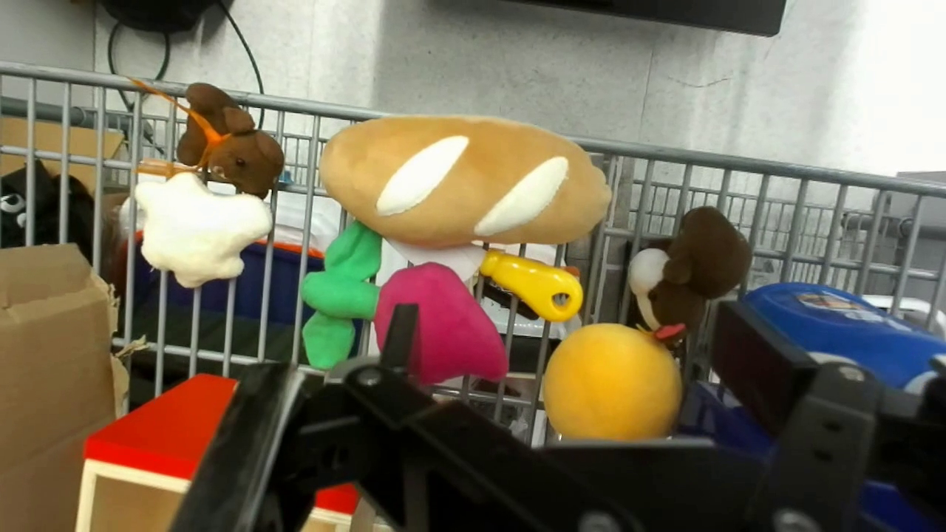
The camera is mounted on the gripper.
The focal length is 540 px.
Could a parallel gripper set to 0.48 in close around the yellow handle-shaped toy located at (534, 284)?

no

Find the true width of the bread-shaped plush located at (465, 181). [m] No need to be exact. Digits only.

0.06

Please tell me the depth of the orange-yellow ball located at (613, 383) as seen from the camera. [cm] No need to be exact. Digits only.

25

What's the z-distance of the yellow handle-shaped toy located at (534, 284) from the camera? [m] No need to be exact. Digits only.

0.29

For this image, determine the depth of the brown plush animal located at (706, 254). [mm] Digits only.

253

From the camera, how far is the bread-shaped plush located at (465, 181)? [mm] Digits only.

238

